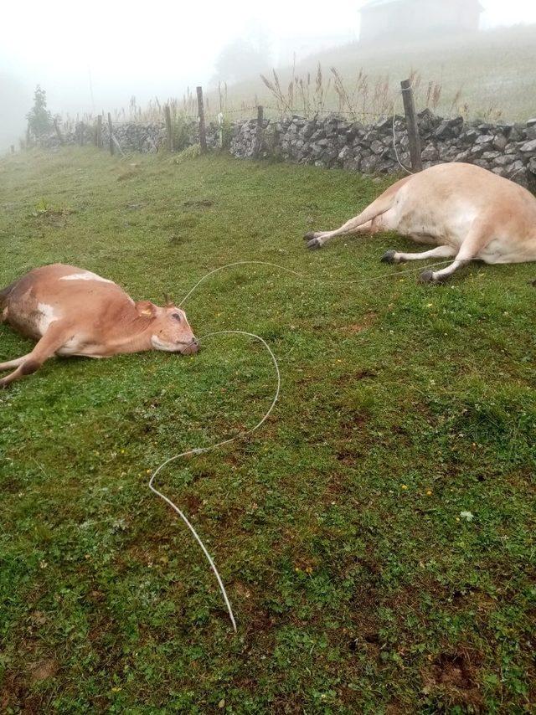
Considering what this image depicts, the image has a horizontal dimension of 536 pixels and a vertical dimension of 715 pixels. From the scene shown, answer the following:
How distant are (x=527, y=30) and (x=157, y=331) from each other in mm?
58536

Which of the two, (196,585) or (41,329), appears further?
(41,329)

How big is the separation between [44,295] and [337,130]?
10.3 meters

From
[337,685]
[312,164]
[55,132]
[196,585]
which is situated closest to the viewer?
[337,685]

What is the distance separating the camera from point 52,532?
3070 millimetres

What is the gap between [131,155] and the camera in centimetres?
2323

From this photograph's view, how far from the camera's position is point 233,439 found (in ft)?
12.6

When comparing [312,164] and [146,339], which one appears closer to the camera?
[146,339]

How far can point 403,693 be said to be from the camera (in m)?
2.27

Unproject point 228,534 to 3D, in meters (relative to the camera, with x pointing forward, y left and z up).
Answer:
(3.08, 0.25, -1.11)

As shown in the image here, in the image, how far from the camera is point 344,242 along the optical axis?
8297 millimetres

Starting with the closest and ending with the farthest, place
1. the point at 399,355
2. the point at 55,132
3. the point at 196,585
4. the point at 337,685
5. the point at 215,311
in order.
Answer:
the point at 337,685 → the point at 196,585 → the point at 399,355 → the point at 215,311 → the point at 55,132

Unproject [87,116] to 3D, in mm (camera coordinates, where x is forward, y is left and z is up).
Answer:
(36344, 13415, 17898)

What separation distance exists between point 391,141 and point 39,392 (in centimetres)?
1010

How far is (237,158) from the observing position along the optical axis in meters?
16.6

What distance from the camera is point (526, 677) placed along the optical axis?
2.28 metres

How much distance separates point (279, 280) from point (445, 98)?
54.7 ft

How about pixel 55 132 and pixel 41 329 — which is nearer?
pixel 41 329

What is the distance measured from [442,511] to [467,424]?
89cm

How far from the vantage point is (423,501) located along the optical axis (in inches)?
126

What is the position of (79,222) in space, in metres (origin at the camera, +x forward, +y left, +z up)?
(11.97, 4.60, 3.31)

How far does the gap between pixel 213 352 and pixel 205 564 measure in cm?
268

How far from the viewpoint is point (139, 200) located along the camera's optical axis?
13766 millimetres
